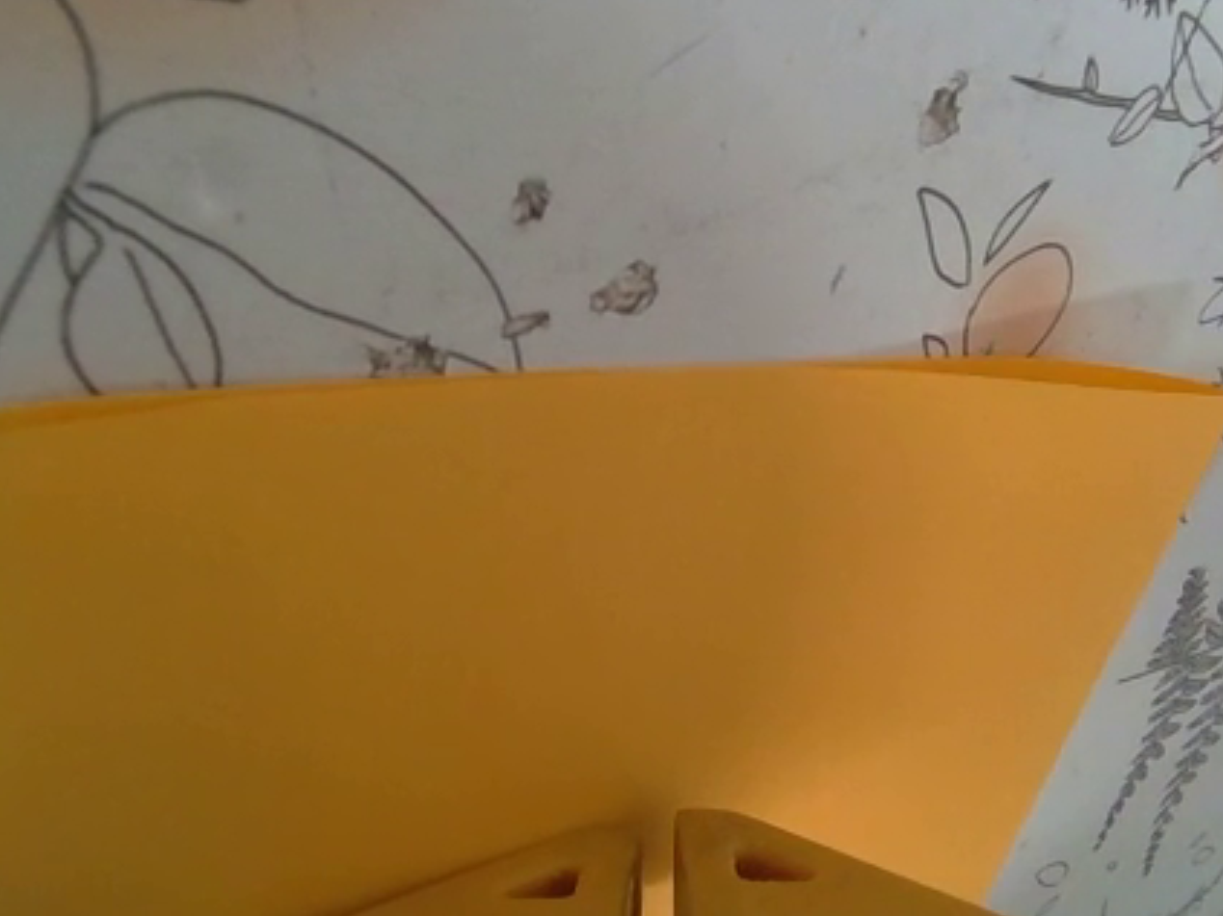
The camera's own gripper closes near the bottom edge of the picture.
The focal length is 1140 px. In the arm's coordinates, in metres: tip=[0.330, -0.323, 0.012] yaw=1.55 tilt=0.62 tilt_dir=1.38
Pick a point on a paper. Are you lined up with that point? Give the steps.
Paper: pixel (319, 648)
Where the gripper would land if lowered straight down: (643, 858)
Gap right in the picture: about -0.023 m
Gap up in the picture: about 0.036 m
Picture right, in the arm's axes = (cos(yaw), sin(yaw)) = (cos(1.55), sin(1.55)) = (0.021, 1.000)
Picture up, in the arm's axes = (-sin(yaw), cos(yaw)) = (-1.000, 0.021)
Move = gap right * picture right + gap up * picture up = -0.023 * (0.021, 1.000) + 0.036 * (-1.000, 0.021) = (-0.036, -0.022) m
Goal = tip + move = (0.330, -0.323) + (-0.036, -0.022) = (0.294, -0.345) m
Length of the move = sqrt((-0.036)^2 + (-0.022)^2) = 0.042 m
Lined up (within 0.02 m)? 0.042 >= 0.02, so no
